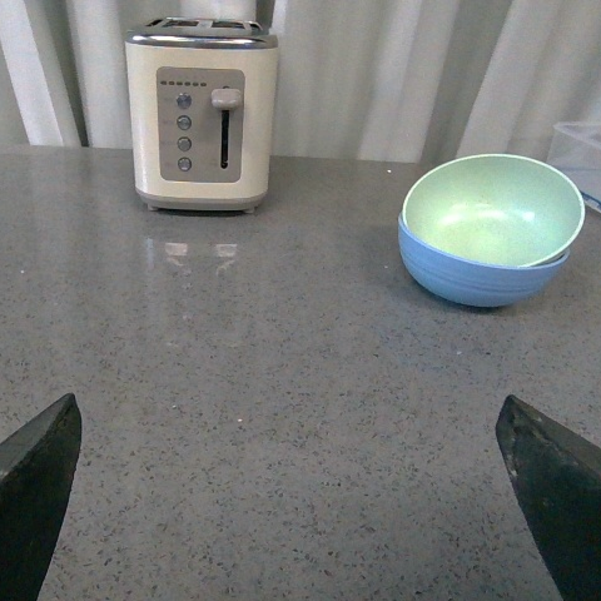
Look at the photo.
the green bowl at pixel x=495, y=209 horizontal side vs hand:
Right
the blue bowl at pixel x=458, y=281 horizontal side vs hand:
Right
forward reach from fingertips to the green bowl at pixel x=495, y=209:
36 cm
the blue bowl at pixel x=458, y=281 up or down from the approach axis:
Down
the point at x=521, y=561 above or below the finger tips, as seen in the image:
Below
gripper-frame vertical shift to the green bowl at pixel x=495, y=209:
8 cm down
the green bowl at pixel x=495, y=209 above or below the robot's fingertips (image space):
Above
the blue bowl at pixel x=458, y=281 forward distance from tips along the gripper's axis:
27 cm
